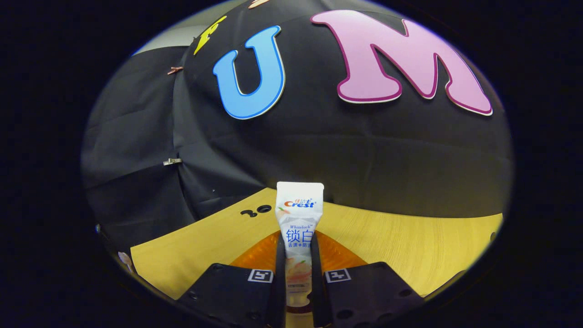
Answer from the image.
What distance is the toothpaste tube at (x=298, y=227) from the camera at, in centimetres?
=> I'd say 11.9 centimetres.
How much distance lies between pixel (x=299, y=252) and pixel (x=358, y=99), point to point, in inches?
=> Estimated: 11.5 inches.
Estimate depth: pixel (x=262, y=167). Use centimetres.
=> It's about 55.0 centimetres away.
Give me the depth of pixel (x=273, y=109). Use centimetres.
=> Roughly 37.1 centimetres.
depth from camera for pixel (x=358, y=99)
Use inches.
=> The depth is 9.3 inches.
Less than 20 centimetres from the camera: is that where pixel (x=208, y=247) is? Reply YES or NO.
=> NO.
